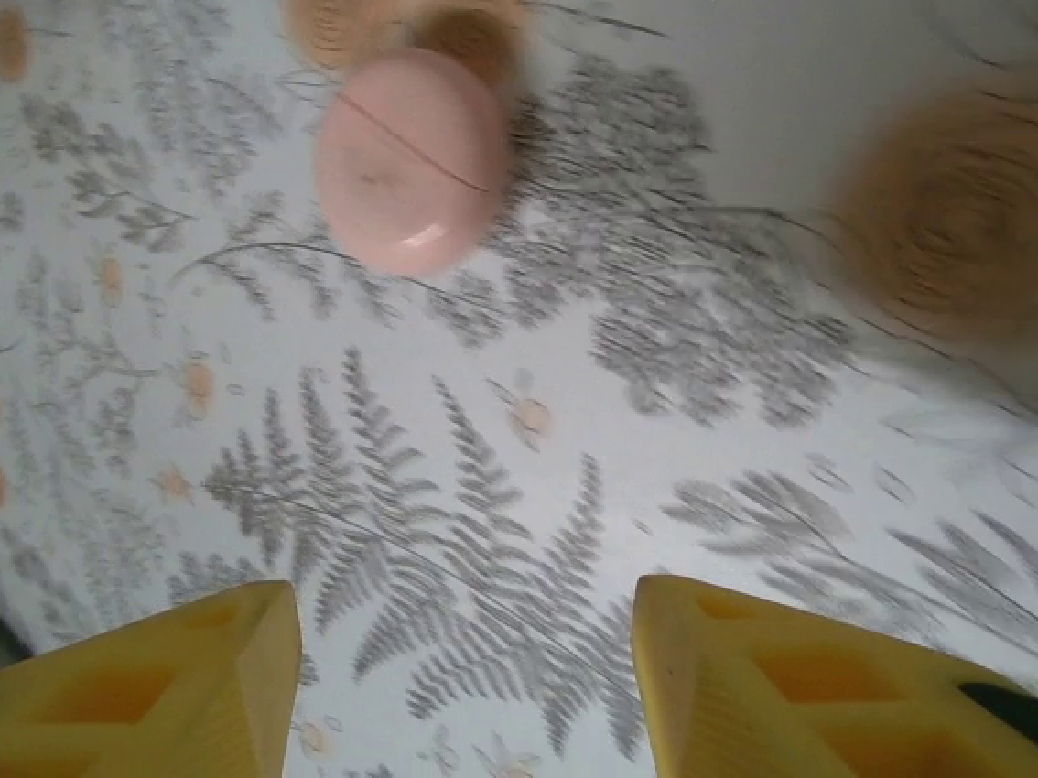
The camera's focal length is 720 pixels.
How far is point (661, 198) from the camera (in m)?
0.14
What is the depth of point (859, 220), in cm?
12.3
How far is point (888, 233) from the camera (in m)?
0.12
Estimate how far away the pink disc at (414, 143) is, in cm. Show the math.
Actual span ≈ 4.7 cm
Opposite edges: (389, 271), (433, 52)
Span in the image = √((433 - 389)² + (271 - 52)²) = 223 px
Depth = focal length · actual span / span in the image = 720 · 4.7 / 223 = 15.2 cm
